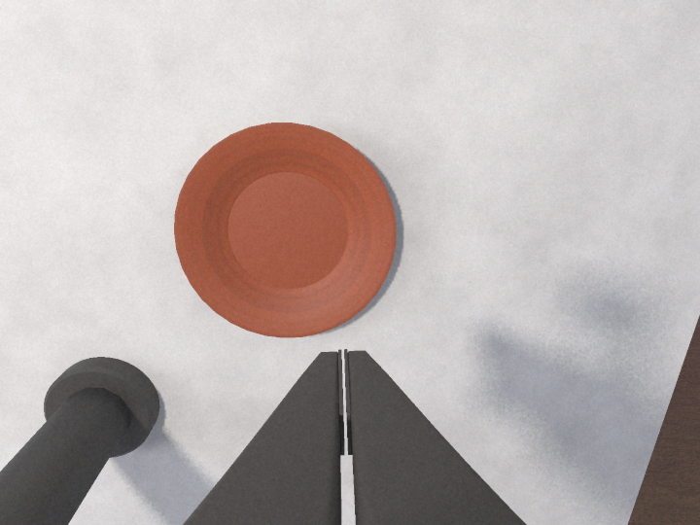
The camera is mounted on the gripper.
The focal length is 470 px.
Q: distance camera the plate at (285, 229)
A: about 37.3 cm
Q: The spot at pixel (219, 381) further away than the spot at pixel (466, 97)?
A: yes
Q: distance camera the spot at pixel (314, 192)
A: about 36.6 cm
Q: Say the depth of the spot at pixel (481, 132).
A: about 36.3 cm
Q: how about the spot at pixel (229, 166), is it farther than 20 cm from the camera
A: yes
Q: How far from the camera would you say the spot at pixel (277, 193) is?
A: about 36.4 cm
